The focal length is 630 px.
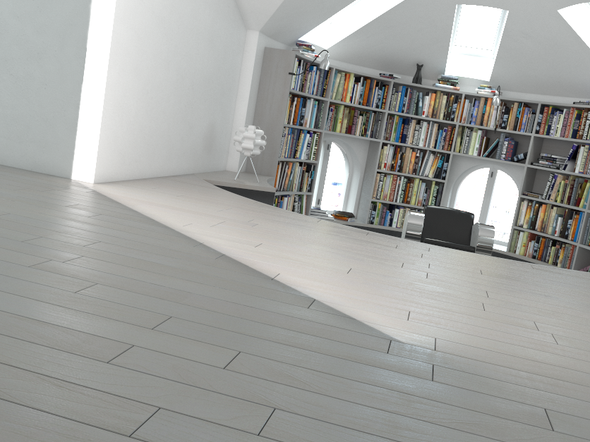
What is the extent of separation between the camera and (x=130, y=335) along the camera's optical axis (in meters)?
1.63

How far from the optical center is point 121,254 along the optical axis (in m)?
2.44

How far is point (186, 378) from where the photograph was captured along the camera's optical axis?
4.68ft

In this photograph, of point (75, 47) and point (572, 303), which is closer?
point (572, 303)

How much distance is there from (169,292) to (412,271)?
1.40 meters

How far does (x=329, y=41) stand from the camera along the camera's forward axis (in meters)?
7.56

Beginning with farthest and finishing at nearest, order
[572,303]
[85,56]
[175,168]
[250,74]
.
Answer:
1. [250,74]
2. [175,168]
3. [85,56]
4. [572,303]

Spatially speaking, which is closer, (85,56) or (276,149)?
(85,56)

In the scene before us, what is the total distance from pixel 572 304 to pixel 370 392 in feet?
5.78

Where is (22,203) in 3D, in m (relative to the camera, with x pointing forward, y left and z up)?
(3.09, 1.35, 0.09)

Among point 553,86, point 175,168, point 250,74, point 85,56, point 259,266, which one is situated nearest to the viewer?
point 259,266

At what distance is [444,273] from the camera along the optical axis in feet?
10.2

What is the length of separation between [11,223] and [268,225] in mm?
1453

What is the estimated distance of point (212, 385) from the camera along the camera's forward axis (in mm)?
1413

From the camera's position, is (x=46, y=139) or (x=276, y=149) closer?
(x=46, y=139)

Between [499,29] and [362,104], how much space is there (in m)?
1.87

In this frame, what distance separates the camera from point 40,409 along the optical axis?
1188 mm

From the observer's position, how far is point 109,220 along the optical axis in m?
3.04

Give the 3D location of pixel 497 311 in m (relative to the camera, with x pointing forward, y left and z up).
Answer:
(2.53, -0.82, -0.37)

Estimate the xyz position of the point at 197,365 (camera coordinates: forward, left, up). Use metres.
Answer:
(1.51, 0.23, -0.35)

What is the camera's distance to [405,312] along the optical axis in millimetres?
2291

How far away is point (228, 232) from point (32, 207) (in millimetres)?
958

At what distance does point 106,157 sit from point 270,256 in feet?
6.27
